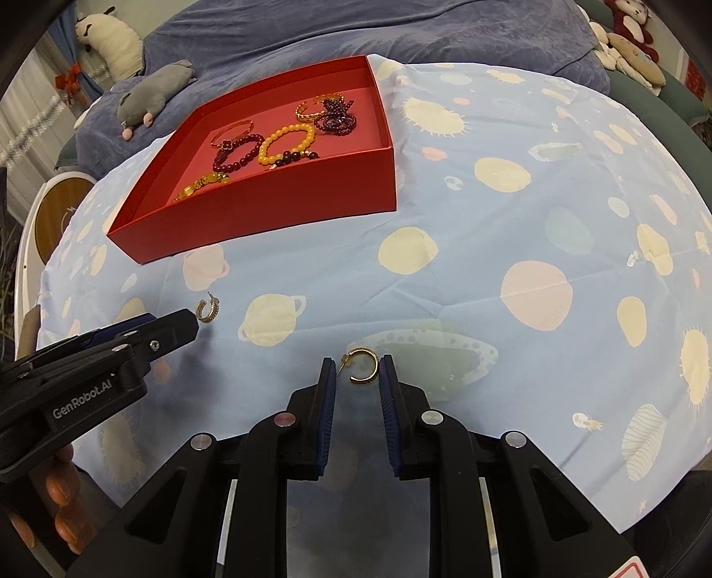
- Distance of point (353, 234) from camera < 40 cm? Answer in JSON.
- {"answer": true}
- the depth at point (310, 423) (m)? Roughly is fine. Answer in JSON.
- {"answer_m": 0.08}
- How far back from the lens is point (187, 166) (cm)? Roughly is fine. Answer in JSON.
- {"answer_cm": 27}
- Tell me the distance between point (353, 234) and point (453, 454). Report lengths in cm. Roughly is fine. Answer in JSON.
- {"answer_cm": 14}
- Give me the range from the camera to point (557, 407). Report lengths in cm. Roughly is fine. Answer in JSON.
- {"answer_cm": 10}
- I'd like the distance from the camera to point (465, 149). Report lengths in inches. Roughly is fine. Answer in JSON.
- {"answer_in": 8}
